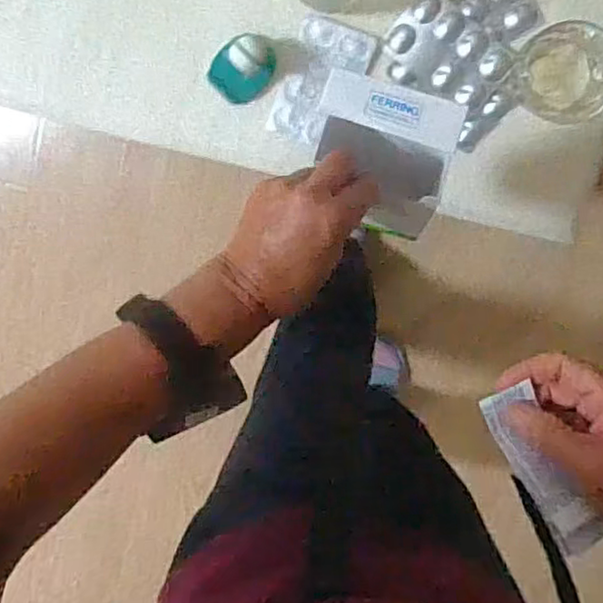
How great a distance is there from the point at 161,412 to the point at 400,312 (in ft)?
3.059

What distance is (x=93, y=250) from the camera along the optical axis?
1.295 m

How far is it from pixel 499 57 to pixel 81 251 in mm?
930

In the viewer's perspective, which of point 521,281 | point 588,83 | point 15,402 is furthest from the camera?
point 521,281

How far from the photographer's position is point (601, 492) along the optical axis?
15.50 inches

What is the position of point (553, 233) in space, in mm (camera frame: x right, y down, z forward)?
(314, -87, 768)

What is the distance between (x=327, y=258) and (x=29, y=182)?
3.417ft

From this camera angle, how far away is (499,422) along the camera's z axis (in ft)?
1.399

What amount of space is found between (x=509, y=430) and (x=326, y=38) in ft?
1.615

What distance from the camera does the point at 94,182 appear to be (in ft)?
4.072

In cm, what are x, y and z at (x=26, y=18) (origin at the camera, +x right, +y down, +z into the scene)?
(-33.7, -34.6, 71.9)

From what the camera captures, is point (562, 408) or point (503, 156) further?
point (503, 156)

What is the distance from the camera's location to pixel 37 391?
36.9cm

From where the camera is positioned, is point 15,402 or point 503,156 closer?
point 15,402

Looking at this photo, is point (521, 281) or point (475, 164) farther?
point (521, 281)

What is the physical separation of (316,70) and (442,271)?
26.59 inches

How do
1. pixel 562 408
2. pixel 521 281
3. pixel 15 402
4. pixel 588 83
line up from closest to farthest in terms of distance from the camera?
pixel 15 402 → pixel 562 408 → pixel 588 83 → pixel 521 281

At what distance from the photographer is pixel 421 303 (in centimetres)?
130.5

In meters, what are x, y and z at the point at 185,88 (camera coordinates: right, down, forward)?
(-0.144, -0.265, 0.739)

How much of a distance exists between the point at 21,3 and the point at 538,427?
0.727 meters

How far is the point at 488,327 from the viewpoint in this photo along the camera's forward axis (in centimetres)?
134.8

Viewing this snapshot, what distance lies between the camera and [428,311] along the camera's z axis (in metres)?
1.311

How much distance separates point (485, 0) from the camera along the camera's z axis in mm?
683
